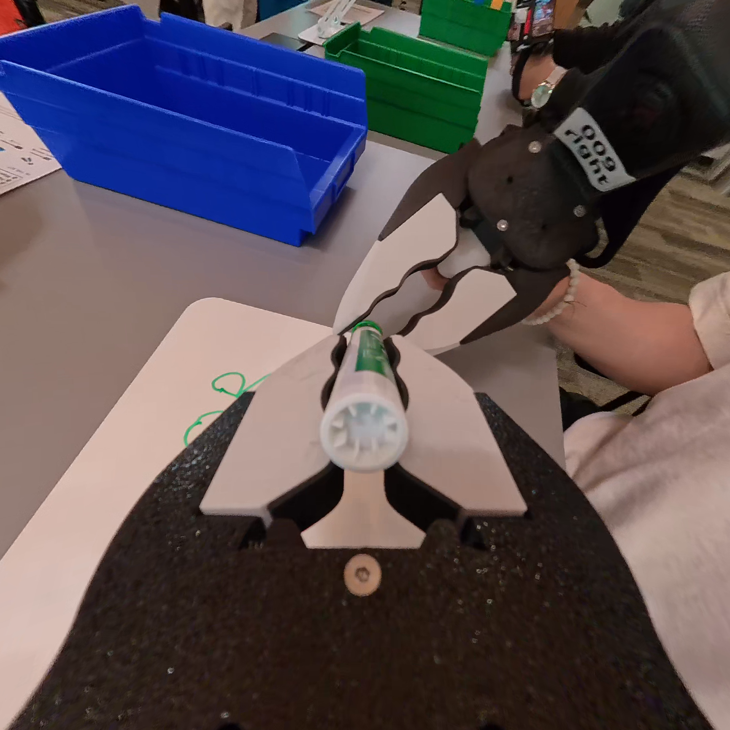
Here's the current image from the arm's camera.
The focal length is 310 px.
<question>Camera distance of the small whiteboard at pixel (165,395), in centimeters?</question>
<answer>22.6 centimeters from the camera.</answer>
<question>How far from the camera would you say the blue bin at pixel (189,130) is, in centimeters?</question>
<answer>It's about 24.9 centimeters away.</answer>
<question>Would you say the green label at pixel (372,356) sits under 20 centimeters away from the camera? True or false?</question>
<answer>true</answer>
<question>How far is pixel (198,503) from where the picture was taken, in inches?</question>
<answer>2.5 inches or so.</answer>
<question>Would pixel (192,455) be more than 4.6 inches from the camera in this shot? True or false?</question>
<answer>false</answer>
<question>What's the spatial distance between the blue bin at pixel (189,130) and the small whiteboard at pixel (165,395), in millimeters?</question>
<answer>Estimated: 214 millimeters.</answer>
